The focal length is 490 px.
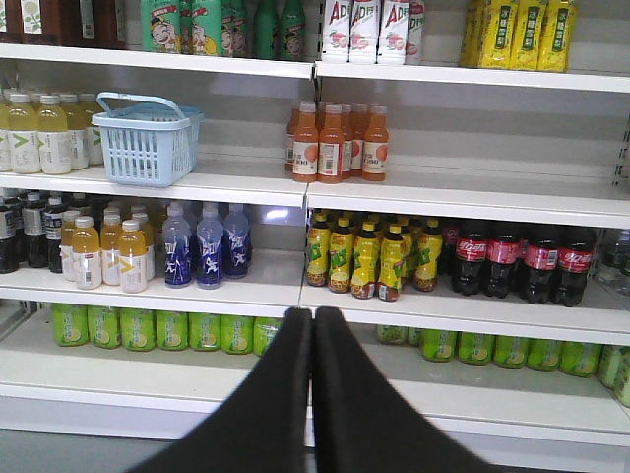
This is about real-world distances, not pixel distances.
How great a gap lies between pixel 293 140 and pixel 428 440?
1.199 m

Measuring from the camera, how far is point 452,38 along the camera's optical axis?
1337 millimetres

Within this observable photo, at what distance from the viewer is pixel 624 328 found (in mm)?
1225

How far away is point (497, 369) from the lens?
1.440m

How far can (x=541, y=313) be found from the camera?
1272 millimetres

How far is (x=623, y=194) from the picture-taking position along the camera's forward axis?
1.301 m

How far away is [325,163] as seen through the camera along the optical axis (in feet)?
4.060

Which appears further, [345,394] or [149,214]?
[149,214]

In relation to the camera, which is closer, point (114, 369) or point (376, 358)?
point (114, 369)

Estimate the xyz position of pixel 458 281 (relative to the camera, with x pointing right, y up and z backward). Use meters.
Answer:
(0.400, -0.165, -1.339)

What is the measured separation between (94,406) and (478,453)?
1.011 metres

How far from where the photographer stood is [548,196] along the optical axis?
49.08 inches

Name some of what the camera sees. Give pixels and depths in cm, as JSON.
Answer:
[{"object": "dark cola bottles", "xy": [503, 261], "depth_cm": 129.9}]

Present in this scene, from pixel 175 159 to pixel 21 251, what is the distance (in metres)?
0.592

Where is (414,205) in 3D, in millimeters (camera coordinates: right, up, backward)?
(238, 37, -1131)

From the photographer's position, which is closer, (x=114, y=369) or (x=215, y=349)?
(x=114, y=369)

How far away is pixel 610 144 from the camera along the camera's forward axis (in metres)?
1.407

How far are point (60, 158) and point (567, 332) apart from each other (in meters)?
1.301
